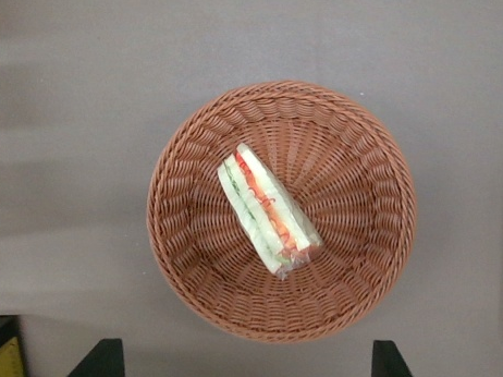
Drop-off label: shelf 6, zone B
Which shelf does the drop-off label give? The label gives shelf 6.
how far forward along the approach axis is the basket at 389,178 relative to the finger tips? 31 centimetres
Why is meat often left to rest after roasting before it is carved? Resting helps the meat hold on to its juices when it is cut.
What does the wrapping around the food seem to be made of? It seems to be made of clear plastic film.
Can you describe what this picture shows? A wrapped sandwich with red and green filling lies in a round brown woven basket on a plain grey surface, seen from above.
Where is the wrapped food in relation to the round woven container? Inside it
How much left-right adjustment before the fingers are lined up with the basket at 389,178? right: 13 centimetres
